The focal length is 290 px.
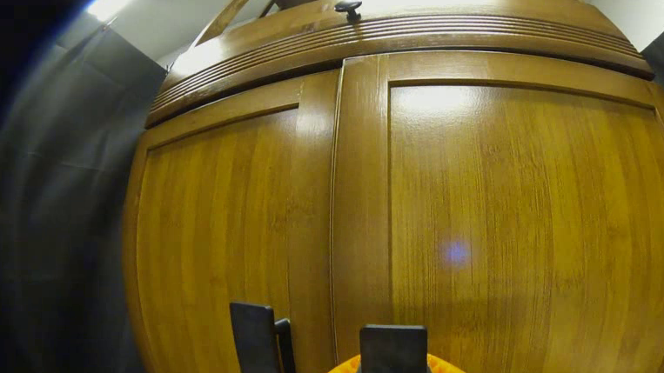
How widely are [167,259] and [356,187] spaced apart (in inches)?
8.21

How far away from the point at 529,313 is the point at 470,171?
107 mm

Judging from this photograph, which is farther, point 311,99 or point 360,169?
point 311,99

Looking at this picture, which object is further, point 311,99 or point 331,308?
point 311,99

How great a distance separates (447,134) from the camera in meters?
0.165

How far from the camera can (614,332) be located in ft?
0.270

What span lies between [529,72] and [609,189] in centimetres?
11.2

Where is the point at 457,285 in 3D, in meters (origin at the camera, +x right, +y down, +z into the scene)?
(0.071, 0.064, 0.138)

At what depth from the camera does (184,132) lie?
0.268m

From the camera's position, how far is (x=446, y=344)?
0.424 feet

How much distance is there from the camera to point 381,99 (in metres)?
0.187

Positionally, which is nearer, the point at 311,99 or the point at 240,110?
the point at 311,99

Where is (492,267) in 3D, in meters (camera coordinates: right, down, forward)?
(0.092, 0.051, 0.133)

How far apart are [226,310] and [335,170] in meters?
0.155

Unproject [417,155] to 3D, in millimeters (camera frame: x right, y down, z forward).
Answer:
(53, -23, 169)

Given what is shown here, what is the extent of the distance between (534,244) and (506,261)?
0.022m

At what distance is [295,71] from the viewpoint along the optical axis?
23.3 centimetres

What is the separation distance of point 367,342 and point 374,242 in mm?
72

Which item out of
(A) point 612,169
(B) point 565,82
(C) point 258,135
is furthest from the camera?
(C) point 258,135

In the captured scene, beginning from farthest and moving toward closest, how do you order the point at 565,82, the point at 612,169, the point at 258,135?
the point at 258,135 → the point at 565,82 → the point at 612,169

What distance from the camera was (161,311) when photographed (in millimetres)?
229

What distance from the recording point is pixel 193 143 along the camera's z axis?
0.260 metres

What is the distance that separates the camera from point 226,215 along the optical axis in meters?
0.218
